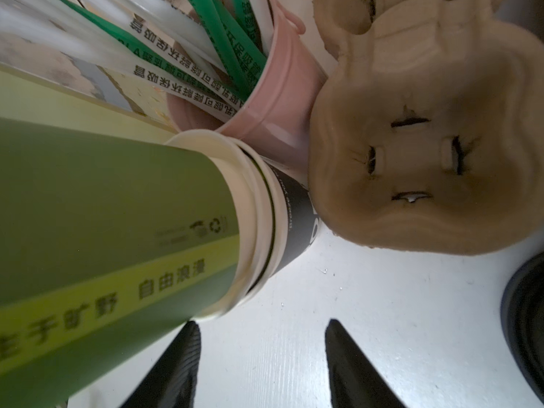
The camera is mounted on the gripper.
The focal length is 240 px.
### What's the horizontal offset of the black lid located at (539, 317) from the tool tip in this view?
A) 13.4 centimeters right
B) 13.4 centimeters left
A

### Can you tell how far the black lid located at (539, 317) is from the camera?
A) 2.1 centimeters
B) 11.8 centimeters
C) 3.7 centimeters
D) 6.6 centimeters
B

